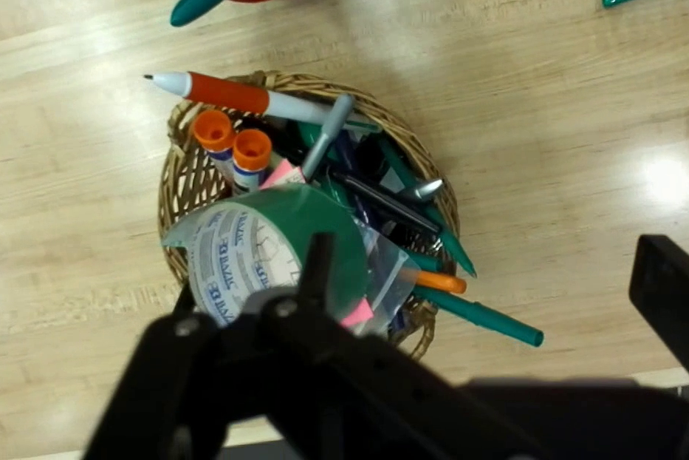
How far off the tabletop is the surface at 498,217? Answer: 0 millimetres
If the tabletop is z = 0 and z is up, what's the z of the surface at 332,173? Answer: 118 millimetres
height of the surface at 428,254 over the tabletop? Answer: 129 millimetres
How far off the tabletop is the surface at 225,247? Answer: 134 millimetres
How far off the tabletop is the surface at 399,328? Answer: 149 millimetres
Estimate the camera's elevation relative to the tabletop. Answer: 400 millimetres
